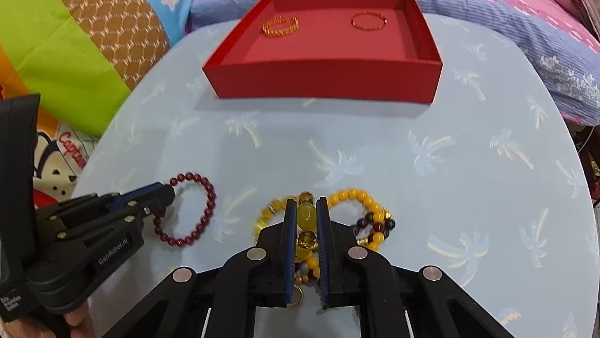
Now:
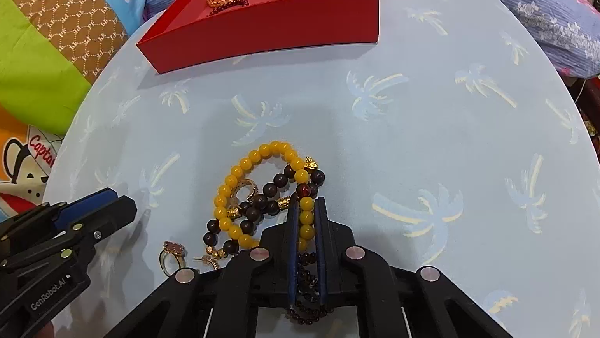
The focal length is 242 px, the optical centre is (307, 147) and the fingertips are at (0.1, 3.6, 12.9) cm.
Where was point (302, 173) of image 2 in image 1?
[379, 218]
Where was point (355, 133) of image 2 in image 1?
[416, 186]
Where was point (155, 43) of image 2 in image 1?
[223, 70]
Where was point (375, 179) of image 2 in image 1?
[430, 224]
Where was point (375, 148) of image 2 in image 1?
[431, 199]
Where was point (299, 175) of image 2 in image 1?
[377, 219]
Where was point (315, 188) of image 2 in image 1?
[387, 232]
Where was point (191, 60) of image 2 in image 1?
[257, 93]
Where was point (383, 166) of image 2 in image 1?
[436, 214]
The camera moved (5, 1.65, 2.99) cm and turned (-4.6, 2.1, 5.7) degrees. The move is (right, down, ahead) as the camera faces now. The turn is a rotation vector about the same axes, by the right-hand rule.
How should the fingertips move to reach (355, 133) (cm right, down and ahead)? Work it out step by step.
In image 1: (416, 186)
Lens distortion: too large to triangulate
Estimated depth ≈ 14.6 cm
Right of the camera = (x - centre x) · depth / focal length = (355 - 307) · 14.6 / 242 = 2.9 cm
Down from the camera = (y - centre y) · depth / focal length = (133 - 147) · 14.6 / 242 = -0.8 cm
From the fingertips = (right, down, depth) - fingertips = (2.9, -0.8, 14.6) - (0.1, 3.6, 12.9) = (2.8, -4.4, 1.7) cm
Is that point where the fingertips would close? no
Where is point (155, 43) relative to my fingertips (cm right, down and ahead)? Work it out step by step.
In image 1: (223, 70)
Lens distortion: too large to triangulate
Estimated depth ≈ 19.1 cm
Right of the camera ≈ -15.3 cm
Down from the camera ≈ -10.5 cm
From the fingertips = (right, down, depth) - fingertips = (-15.3, -10.5, 19.1) - (0.1, 3.6, 12.9) = (-15.4, -14.1, 6.2) cm
Is that point where the fingertips would close? no
